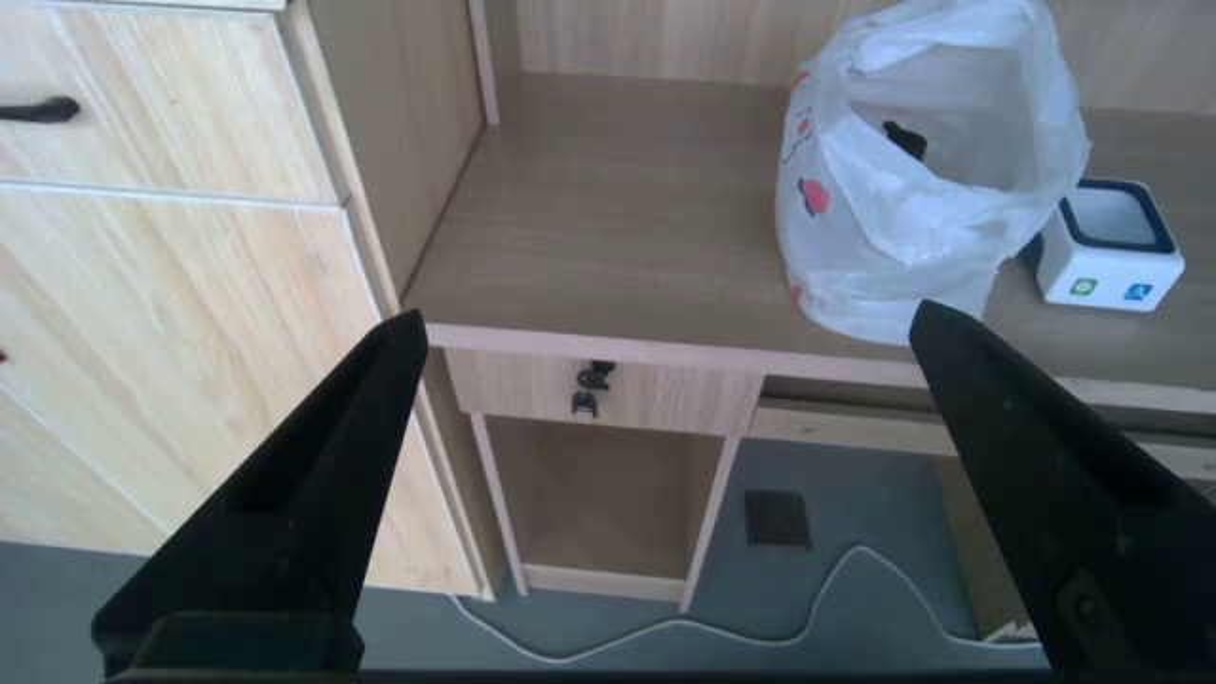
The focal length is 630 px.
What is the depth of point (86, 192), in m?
0.453
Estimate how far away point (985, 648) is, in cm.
102.0
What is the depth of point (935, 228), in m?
0.407
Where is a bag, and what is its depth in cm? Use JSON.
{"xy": [933, 181], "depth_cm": 39.4}
